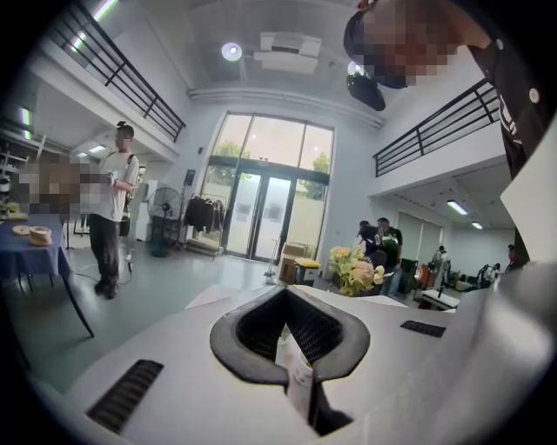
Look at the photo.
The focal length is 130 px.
- Measure the floor fan near (161, 214) to the surface at (183, 185), straight line. Measure in metres.
- The distance is about 0.95 m.
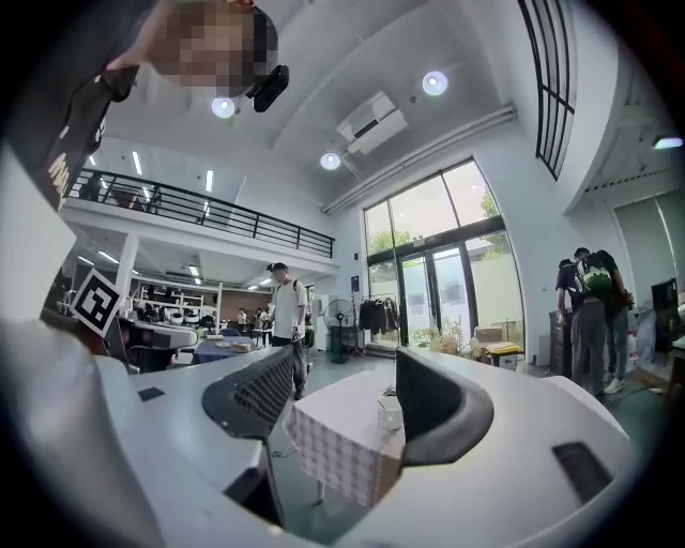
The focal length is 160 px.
- Measure the surface at (295, 178) to the surface at (475, 329), straight line. Measure in metres.
- The distance is about 5.94 m.
